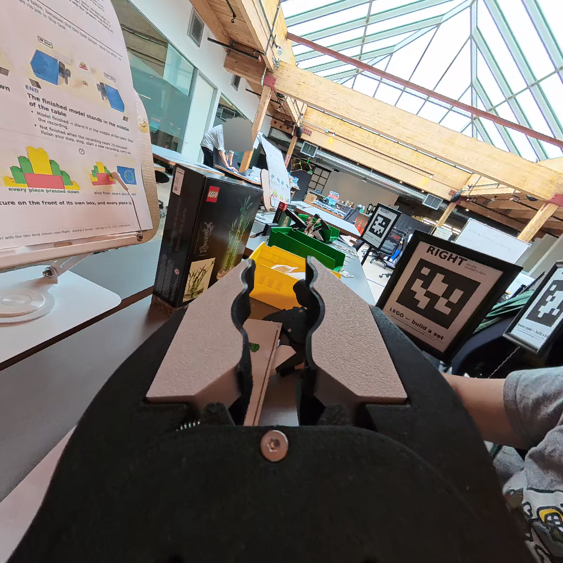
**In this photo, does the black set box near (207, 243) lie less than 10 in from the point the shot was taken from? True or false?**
false

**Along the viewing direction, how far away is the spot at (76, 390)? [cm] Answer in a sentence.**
Measured from the camera, the spot at (76, 390) is 27.5 cm away.

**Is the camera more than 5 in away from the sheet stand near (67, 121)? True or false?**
true

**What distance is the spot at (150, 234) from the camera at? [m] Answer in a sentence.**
The spot at (150, 234) lies at roughly 0.409 m from the camera.

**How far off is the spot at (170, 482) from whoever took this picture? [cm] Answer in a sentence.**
The distance between the lens and the spot at (170, 482) is 4.5 cm.

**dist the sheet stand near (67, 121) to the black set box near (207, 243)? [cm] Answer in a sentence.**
distance from the sheet stand near (67, 121) to the black set box near (207, 243) is roughly 22.1 cm

